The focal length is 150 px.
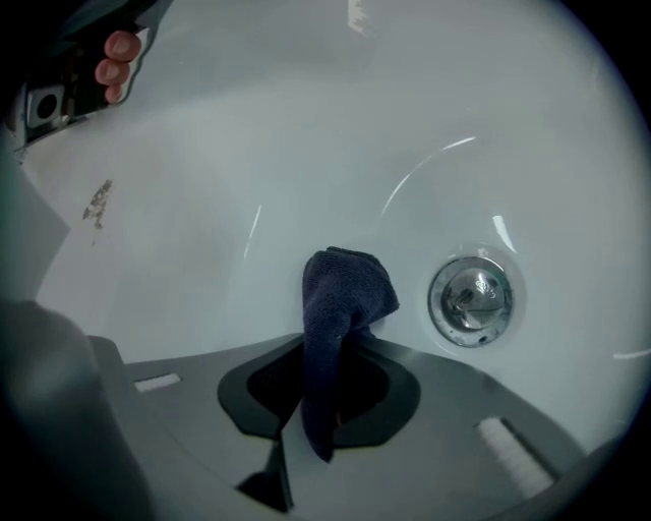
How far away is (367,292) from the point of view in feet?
0.282

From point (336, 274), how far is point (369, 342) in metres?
0.045

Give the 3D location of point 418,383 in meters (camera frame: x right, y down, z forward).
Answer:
(0.036, 0.047, 0.043)

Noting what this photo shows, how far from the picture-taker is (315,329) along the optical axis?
80 mm

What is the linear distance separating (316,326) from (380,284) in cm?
4.5

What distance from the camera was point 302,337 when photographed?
88mm

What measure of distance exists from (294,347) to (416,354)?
64mm

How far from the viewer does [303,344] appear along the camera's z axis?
0.082m

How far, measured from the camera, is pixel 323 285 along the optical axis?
89 mm

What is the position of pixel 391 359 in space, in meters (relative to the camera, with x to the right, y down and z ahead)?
(0.032, 0.047, 0.061)

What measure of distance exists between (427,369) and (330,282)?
2.60 inches

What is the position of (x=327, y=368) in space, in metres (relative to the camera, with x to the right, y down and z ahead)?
(0.002, 0.063, 0.077)

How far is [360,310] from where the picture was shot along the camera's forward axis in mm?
83

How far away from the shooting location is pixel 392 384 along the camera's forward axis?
0.151 ft

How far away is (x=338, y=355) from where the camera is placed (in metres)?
0.079

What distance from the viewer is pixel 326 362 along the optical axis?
7.7 centimetres
